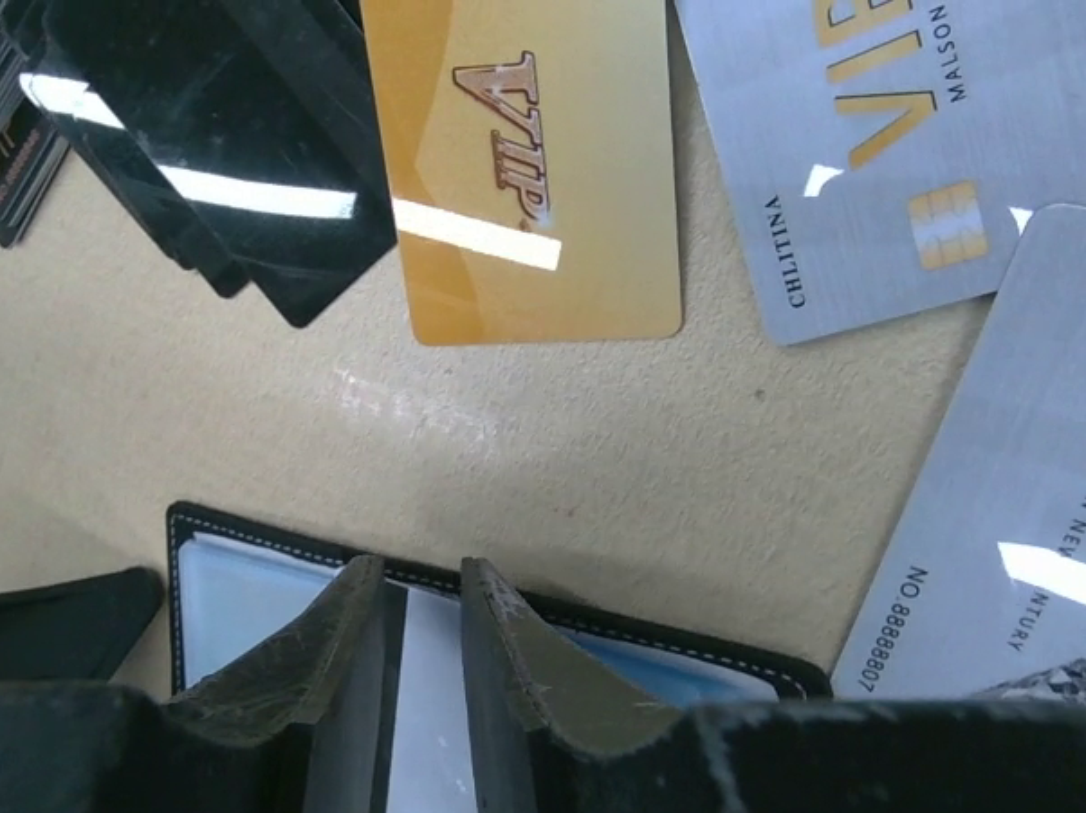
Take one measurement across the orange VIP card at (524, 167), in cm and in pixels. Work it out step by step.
True size ≈ 5.3 cm
Endpoints: (389, 174), (672, 160)
Apparent size = sqrt((672 - 389)^2 + (174 - 160)^2) = 283 px
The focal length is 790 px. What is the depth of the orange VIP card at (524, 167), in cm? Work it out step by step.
Distance from the camera = focal length * true size / apparent size = 790 * 5.3 / 283 = 14.8 cm
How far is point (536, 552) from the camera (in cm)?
16.1
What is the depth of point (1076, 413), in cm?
11.2
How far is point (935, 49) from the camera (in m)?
0.109
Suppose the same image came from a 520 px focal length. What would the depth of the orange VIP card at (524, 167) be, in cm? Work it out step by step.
Distance from the camera = focal length * true size / apparent size = 520 * 5.3 / 283 = 9.7 cm
